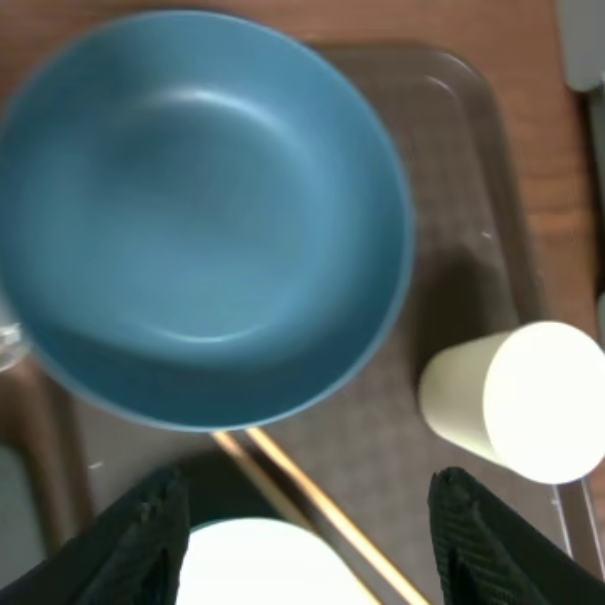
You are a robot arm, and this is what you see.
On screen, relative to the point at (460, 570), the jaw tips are higher.
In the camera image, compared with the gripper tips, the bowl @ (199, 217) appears higher.
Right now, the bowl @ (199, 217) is 227 mm from the gripper tips.
